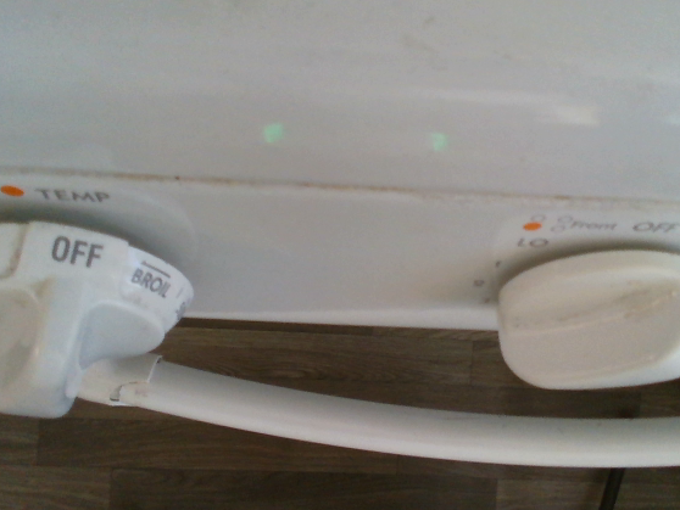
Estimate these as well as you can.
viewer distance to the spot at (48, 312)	0.14 m
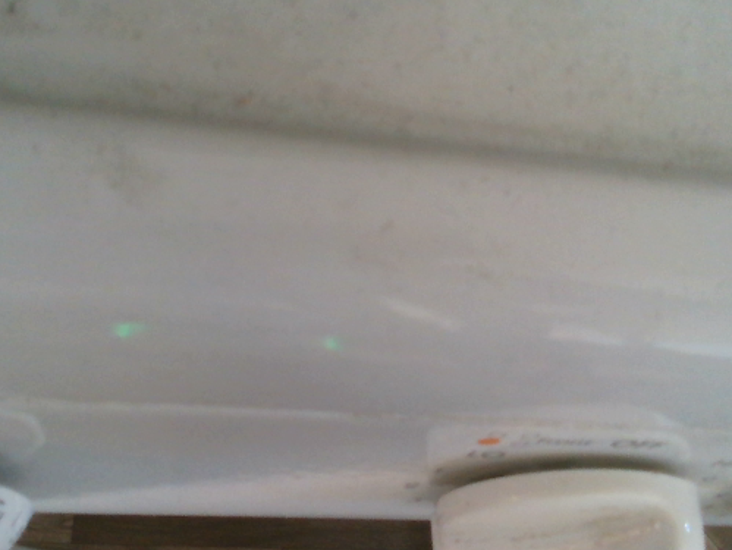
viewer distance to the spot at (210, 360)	0.11 m
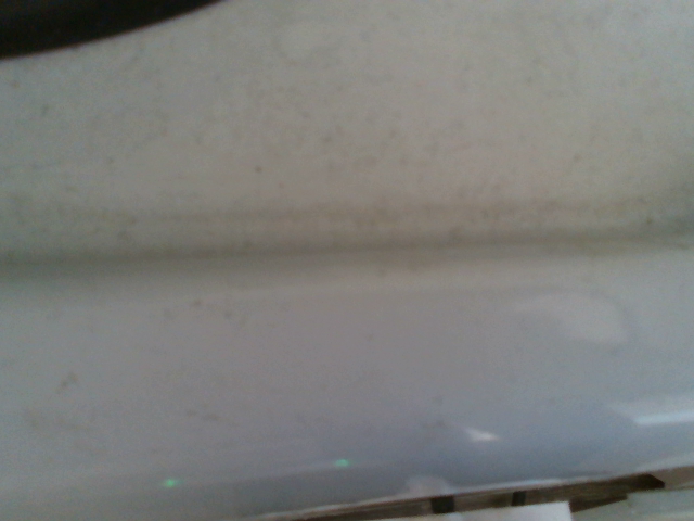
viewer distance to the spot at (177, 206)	0.07 m
